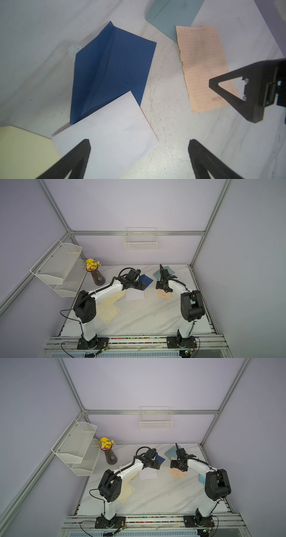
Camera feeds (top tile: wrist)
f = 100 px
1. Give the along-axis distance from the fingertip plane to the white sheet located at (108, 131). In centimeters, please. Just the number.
8.4
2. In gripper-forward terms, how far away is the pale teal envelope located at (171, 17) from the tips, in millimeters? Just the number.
265
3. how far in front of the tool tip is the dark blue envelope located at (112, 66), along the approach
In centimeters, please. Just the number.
16.0
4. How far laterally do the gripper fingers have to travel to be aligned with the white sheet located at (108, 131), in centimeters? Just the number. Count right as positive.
-6.6
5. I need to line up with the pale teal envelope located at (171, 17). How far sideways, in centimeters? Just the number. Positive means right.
8.6
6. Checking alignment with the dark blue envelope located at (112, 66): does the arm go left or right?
left
